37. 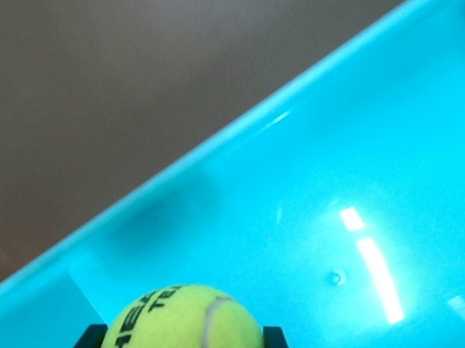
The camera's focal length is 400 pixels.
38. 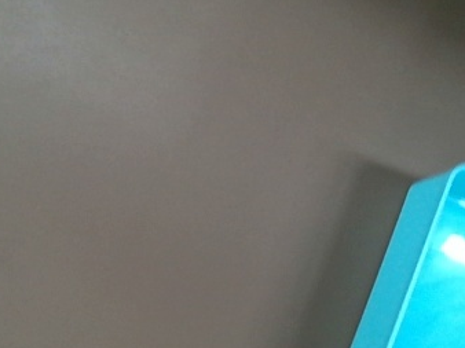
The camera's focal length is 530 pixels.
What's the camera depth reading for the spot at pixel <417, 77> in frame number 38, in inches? 21.3in
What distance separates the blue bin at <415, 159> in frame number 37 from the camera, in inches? 10.2in
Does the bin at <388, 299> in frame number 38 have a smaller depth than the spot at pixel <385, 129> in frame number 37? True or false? false
